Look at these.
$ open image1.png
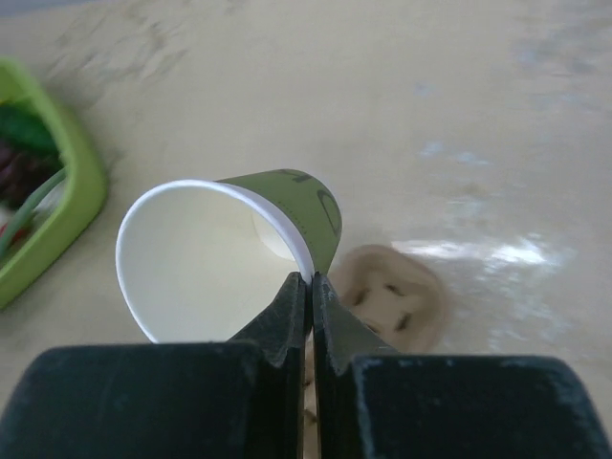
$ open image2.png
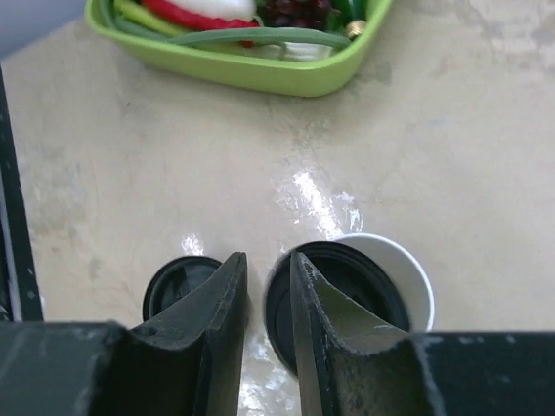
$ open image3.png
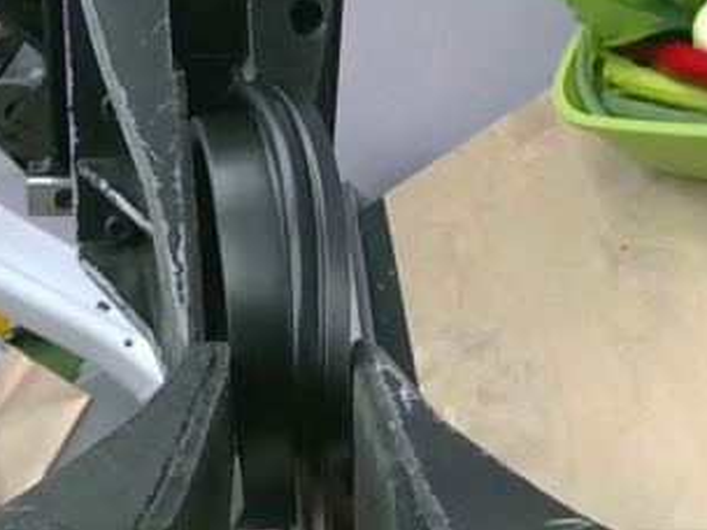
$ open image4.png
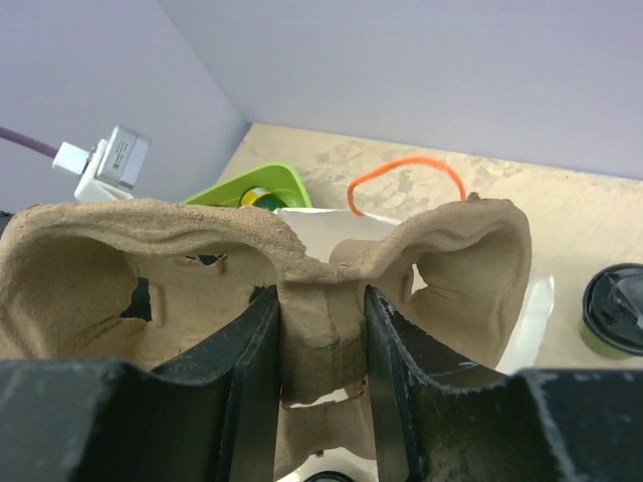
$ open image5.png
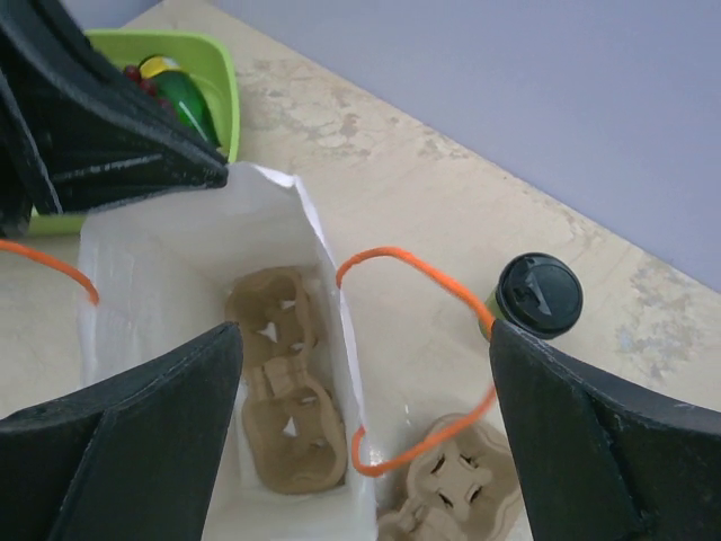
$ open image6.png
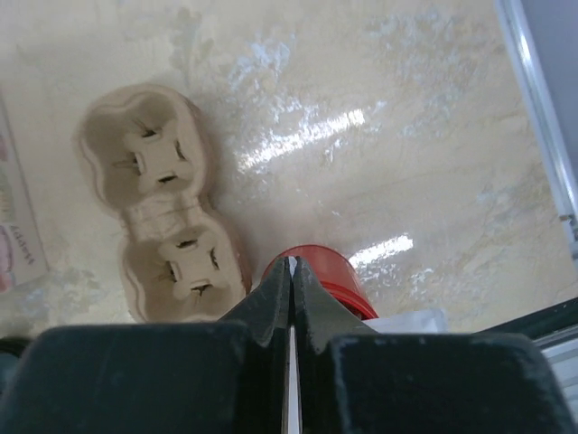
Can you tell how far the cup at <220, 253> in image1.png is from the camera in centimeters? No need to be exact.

19cm

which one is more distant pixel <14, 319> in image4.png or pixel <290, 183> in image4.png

pixel <290, 183> in image4.png

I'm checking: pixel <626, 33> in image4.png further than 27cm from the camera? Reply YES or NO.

YES

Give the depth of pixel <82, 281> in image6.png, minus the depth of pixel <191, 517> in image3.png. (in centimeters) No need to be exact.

29cm

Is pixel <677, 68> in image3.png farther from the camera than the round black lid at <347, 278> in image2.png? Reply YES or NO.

YES

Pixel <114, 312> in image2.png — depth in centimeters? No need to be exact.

39cm

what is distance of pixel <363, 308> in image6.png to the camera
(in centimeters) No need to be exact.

22cm

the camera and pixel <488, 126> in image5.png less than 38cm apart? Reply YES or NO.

NO

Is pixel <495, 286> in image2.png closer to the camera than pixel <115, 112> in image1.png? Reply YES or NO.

YES

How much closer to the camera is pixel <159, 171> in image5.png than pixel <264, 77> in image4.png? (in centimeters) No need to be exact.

52cm

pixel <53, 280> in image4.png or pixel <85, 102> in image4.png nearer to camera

pixel <53, 280> in image4.png

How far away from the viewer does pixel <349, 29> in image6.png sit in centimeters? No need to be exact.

34cm

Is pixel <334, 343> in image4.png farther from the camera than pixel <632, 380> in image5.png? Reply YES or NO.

NO

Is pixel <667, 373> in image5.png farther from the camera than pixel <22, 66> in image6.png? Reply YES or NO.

YES

